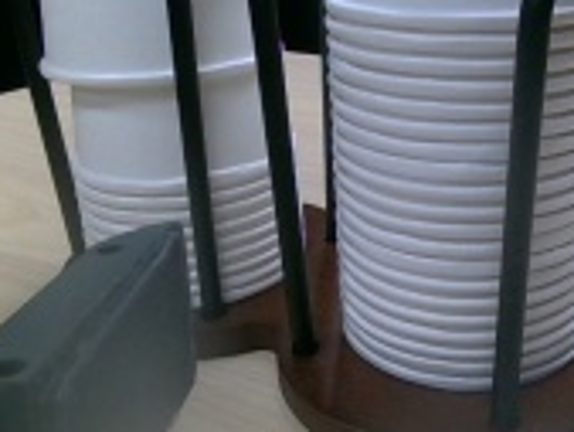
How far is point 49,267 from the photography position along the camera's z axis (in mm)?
314

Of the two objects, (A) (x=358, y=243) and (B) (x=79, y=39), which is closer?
(A) (x=358, y=243)

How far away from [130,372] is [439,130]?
0.331ft

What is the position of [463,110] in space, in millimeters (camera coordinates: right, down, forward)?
(40, -24, 161)

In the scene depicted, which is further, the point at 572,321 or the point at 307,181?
the point at 307,181

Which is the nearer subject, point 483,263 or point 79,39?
point 483,263

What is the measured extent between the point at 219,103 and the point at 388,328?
0.085 meters

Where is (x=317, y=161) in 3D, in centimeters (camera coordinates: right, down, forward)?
(1.8, -2.9, 40.3)

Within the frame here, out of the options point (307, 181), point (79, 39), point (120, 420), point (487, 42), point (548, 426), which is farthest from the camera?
point (307, 181)

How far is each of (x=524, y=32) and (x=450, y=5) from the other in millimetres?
23

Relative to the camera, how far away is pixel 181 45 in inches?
8.18

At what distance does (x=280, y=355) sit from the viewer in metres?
0.218

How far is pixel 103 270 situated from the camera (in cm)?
9.0

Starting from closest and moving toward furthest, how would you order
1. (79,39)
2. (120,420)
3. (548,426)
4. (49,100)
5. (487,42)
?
(120,420) < (487,42) < (548,426) < (79,39) < (49,100)

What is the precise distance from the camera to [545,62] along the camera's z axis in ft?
0.453

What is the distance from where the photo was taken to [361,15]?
167 mm

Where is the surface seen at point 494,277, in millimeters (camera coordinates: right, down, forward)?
(51, 15, 176)

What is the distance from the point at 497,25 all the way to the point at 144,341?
0.104 m

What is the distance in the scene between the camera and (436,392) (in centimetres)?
19.1

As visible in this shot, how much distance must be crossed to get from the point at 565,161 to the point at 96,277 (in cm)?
11.9

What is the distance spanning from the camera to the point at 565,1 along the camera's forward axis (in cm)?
15.4

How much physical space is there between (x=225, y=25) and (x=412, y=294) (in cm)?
9.7

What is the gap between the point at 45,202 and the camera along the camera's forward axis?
0.384 meters
